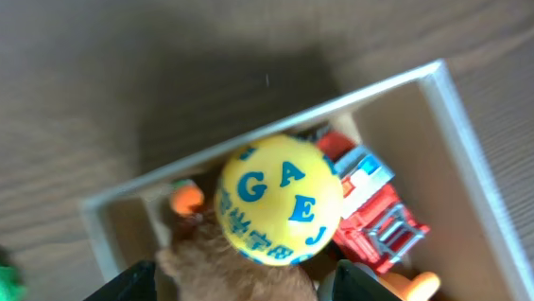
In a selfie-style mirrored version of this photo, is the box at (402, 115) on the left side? yes
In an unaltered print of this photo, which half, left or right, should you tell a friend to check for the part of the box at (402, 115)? right
